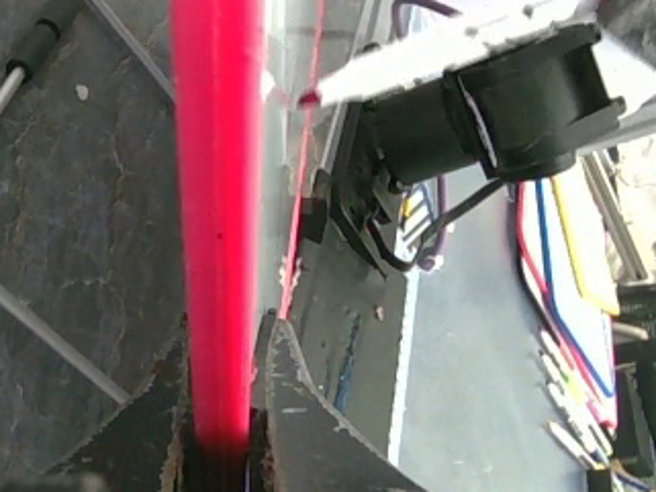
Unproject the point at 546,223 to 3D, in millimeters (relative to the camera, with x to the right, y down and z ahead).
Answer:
(245, -26, 942)

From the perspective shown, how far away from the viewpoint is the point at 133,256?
0.316 metres

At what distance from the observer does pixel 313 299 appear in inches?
17.24

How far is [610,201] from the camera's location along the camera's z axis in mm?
1468

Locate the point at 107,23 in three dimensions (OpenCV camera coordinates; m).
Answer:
(-0.097, -0.097, 0.340)

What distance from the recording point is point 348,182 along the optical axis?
0.487 meters

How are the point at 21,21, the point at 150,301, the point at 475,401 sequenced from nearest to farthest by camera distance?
1. the point at 21,21
2. the point at 150,301
3. the point at 475,401

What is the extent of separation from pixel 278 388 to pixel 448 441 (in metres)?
0.470

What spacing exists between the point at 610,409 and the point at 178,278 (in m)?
0.764

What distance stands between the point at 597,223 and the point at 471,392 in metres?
0.661

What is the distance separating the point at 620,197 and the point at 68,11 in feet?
4.498

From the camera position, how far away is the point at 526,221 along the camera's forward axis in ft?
2.872

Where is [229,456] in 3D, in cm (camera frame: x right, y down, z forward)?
(-1.1, 2.4, 9.1)

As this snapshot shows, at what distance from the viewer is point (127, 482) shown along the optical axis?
7.7 cm

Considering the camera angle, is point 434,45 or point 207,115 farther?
point 434,45

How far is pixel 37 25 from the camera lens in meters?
0.298

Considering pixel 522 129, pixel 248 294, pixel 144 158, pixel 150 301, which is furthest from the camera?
pixel 522 129

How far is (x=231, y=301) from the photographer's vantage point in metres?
0.075

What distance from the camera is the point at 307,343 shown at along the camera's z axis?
0.422 m

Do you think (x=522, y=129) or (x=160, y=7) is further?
(x=522, y=129)

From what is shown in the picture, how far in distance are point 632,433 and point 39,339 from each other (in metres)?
3.764

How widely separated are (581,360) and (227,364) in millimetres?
887

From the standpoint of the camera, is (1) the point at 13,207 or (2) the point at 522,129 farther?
(2) the point at 522,129
